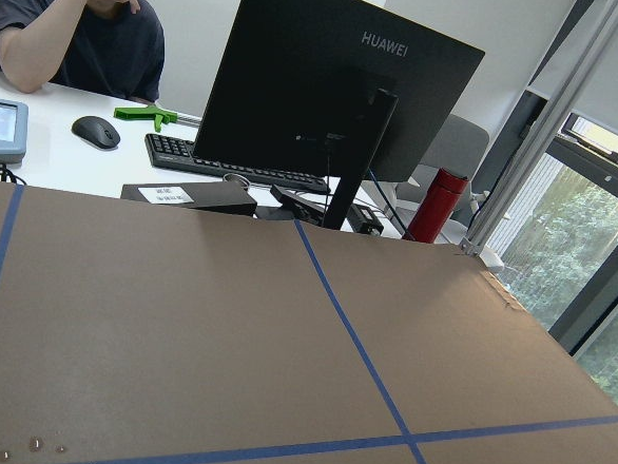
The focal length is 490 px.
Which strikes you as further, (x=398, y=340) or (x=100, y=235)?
(x=398, y=340)

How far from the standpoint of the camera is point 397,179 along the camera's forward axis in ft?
3.537

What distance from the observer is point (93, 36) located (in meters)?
1.276

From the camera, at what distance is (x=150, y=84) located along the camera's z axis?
1503 mm

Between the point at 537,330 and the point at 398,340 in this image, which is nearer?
the point at 398,340

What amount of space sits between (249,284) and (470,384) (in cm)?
30.7

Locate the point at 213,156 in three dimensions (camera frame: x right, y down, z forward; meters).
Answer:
(-0.161, -0.127, 0.818)

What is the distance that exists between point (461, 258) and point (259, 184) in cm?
46.8

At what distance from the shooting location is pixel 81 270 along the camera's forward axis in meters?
0.529

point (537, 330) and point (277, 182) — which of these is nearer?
point (537, 330)

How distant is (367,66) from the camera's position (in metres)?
0.839

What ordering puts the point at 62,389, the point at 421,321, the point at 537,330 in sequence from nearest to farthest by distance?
1. the point at 62,389
2. the point at 421,321
3. the point at 537,330

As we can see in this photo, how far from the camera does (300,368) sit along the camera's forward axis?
0.529m

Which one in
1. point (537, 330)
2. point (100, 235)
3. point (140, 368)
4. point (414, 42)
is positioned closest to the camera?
point (140, 368)

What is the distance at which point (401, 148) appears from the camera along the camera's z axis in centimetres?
101.3

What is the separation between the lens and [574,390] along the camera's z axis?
0.693 meters

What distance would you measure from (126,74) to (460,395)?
124.5 cm

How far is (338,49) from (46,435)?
2.196ft

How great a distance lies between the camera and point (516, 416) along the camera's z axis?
23.52 inches

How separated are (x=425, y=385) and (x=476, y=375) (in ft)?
0.312

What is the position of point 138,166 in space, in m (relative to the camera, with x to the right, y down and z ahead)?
(-0.347, -0.134, 0.986)

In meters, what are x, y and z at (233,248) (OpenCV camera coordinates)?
(-0.105, 0.023, 0.675)

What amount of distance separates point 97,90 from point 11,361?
1.120 m
